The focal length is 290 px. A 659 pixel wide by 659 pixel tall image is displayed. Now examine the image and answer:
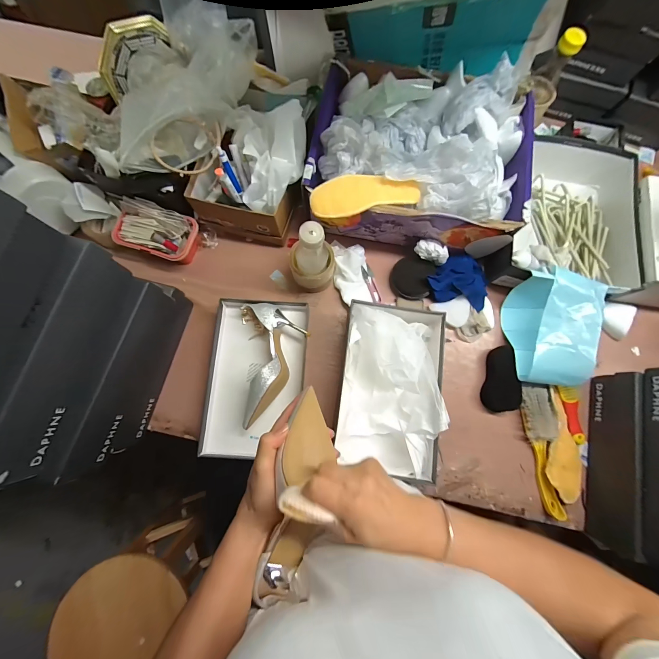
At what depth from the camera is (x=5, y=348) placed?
323 millimetres

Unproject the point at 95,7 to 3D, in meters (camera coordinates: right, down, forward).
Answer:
(-0.974, -1.339, 1.214)

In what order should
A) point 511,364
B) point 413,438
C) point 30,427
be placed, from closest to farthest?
point 30,427, point 413,438, point 511,364

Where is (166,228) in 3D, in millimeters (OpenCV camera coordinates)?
(-338, -210, 604)

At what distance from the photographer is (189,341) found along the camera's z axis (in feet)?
2.024

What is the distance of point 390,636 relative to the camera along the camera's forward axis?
0.188m

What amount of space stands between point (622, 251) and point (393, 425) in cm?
58.2

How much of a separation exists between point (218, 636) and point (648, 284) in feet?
2.709

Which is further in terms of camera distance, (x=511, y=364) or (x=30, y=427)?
(x=511, y=364)

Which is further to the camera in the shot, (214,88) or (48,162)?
(48,162)

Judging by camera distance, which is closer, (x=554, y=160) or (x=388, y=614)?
(x=388, y=614)

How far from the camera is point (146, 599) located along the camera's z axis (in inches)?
24.08

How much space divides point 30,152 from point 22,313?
44.0cm

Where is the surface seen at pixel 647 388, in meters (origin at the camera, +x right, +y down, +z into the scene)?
(0.534, 0.099, 0.490)

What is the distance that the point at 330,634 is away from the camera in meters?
0.197

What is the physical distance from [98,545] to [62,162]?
1296 millimetres

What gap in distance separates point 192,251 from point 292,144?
0.302m

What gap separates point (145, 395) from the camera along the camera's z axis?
1.780 ft

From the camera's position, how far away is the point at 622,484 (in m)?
0.491

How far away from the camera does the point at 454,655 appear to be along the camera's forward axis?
0.171 meters

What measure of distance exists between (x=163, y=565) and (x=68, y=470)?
0.384 meters

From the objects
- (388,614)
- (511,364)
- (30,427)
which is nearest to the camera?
(388,614)

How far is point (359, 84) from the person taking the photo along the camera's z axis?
1.928 feet
